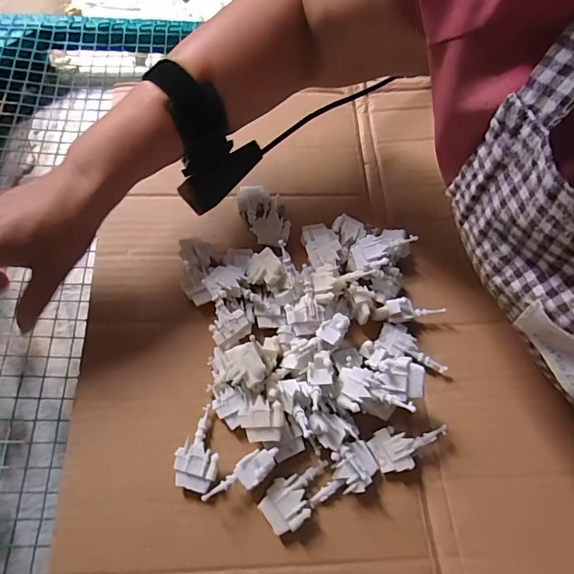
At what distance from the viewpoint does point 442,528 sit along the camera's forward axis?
0.999ft

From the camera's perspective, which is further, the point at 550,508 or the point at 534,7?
the point at 550,508

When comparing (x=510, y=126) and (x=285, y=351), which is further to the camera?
(x=285, y=351)

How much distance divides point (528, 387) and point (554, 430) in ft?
0.107

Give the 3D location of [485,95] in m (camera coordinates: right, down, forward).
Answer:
(0.099, -0.097, 0.222)

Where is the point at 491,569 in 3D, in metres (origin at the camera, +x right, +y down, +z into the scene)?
(0.130, 0.181, 0.293)

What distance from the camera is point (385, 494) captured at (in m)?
0.306

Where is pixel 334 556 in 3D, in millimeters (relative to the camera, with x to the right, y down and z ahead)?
(29, 174, 285)

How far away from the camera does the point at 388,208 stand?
0.408 m

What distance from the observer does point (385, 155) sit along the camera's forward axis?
429 millimetres

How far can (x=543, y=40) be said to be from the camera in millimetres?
192

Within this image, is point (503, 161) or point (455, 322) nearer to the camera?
point (503, 161)

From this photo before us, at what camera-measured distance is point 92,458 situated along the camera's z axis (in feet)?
0.941

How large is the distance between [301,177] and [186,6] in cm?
36.1

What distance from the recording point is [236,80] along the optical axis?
0.292 m

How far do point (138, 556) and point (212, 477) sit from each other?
2.58 inches

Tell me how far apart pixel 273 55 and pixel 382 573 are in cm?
35.4

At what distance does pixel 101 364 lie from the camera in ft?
1.045

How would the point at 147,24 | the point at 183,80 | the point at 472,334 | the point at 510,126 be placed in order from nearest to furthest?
1. the point at 510,126
2. the point at 183,80
3. the point at 472,334
4. the point at 147,24

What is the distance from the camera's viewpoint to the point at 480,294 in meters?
0.381

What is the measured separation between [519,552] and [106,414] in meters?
0.294

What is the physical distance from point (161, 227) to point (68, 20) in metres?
0.302

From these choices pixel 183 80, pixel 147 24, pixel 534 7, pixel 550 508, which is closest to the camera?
pixel 534 7
